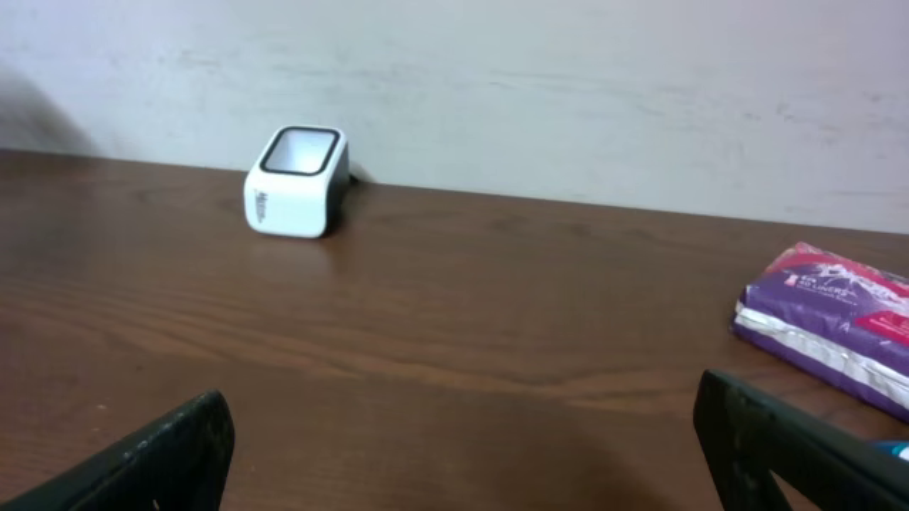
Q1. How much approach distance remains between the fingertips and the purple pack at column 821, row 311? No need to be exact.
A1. 22 cm in the pointing direction.

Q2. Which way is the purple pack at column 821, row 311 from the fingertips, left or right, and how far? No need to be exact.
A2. Best guess: 27 cm right.

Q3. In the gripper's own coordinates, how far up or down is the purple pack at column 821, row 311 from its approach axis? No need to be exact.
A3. You'd move 11 cm down.

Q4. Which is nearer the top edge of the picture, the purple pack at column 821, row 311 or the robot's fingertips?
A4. The purple pack at column 821, row 311 is nearer the top of the picture than the robot's fingertips.

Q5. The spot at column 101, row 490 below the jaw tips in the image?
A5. Yes.

